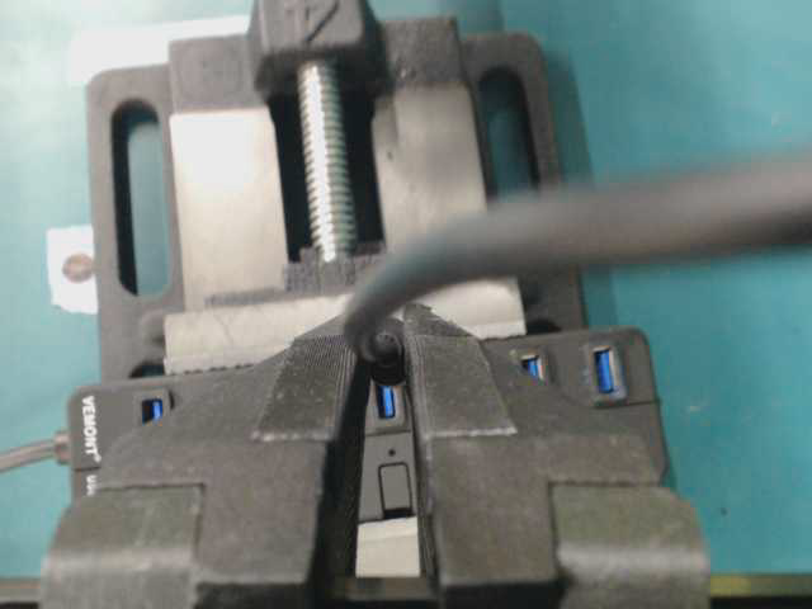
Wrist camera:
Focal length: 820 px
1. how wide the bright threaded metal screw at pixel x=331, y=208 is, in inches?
Approximately 0.5 inches.
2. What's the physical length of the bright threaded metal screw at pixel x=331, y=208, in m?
Roughly 0.061 meters.
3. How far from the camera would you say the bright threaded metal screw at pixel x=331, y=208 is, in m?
Looks like 0.244 meters.
